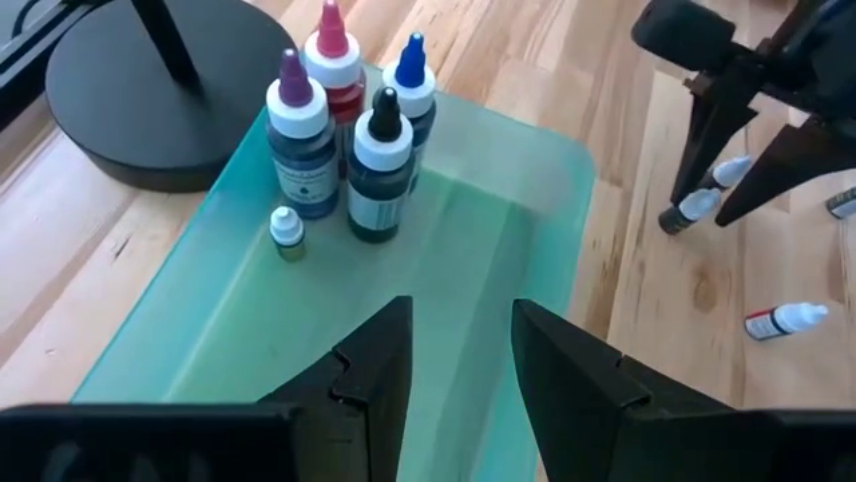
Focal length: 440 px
(1) Quick one: in the hand's frame, is the bottle at column 301, row 127 up or down from the tool line, and how far?
[a] up by 0.038 m
[b] down by 0.038 m
Solution: [a] up by 0.038 m
(2) Tell me the along-axis distance from the gripper's tips to the shallow green tray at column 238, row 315.
[a] 0.258 m
[b] 0.030 m
[c] 0.061 m
[d] 0.126 m
Solution: [d] 0.126 m
(3) What's the spacing between the jaw tips and the white cap at column 286, row 225?
[a] 0.158 m
[b] 0.110 m
Solution: [a] 0.158 m
(4) Approach-axis distance from fingertips to the bottle at column 301, row 127, please.
[a] 0.114 m
[b] 0.068 m
[c] 0.191 m
Solution: [a] 0.114 m
